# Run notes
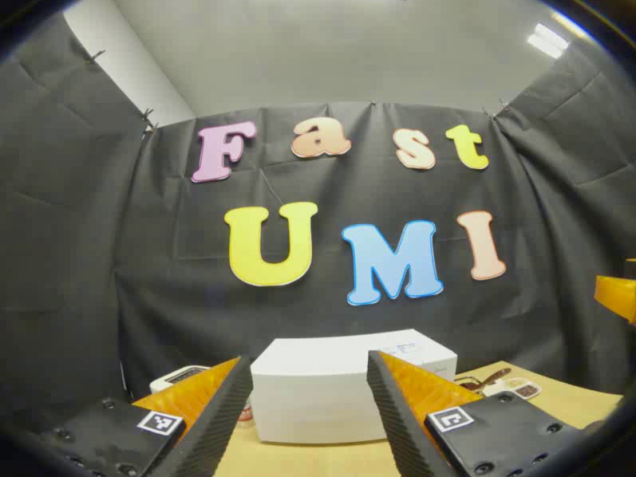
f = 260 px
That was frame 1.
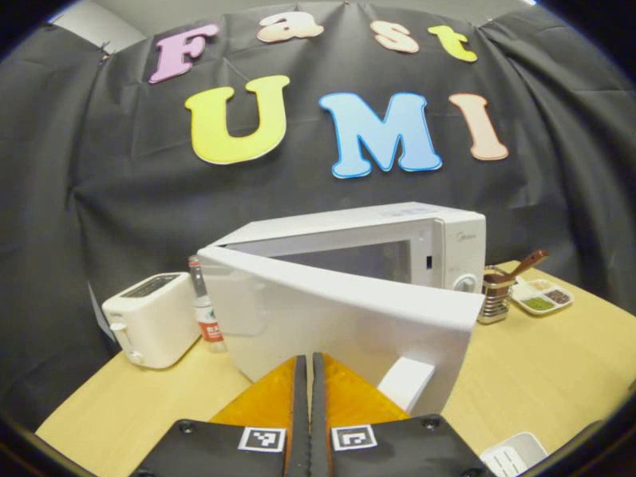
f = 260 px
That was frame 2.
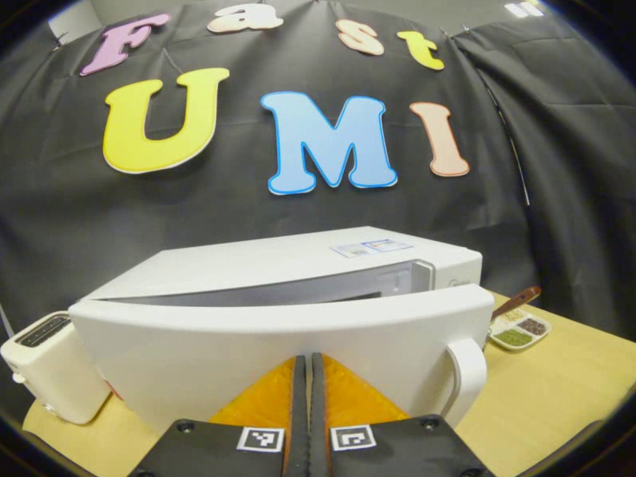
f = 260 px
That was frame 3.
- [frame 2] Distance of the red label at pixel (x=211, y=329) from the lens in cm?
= 47.7
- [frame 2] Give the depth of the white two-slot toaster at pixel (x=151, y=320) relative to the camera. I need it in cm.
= 39.3
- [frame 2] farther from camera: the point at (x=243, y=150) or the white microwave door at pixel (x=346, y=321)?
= point at (x=243, y=150)
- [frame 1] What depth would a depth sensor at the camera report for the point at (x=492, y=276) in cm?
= 84.0
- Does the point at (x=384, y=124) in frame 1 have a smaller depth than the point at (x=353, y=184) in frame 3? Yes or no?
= no
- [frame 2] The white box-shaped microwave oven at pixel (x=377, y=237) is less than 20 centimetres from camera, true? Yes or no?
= no
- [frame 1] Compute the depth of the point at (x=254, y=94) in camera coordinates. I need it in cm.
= 225.1
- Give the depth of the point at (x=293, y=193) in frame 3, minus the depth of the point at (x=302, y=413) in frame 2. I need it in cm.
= 52.3
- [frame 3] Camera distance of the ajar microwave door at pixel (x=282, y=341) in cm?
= 13.3
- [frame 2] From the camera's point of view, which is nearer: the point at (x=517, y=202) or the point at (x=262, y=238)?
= point at (x=262, y=238)
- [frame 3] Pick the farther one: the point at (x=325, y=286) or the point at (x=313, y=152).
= point at (x=313, y=152)
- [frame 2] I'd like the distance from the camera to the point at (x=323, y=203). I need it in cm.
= 73.9
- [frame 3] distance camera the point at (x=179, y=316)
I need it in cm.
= 13.6
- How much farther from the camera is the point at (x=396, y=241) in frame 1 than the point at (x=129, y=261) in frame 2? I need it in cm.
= 21.3
